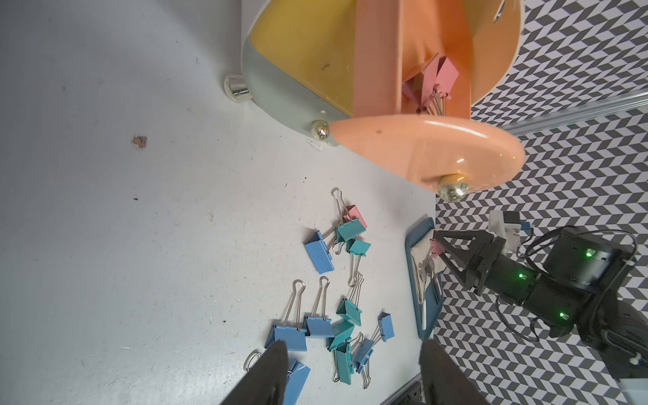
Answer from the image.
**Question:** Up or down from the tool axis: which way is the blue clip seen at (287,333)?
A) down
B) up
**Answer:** A

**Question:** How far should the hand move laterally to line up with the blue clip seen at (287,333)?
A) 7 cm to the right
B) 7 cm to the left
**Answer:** B

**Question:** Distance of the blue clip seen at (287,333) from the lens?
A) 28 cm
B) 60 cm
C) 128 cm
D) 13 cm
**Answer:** A

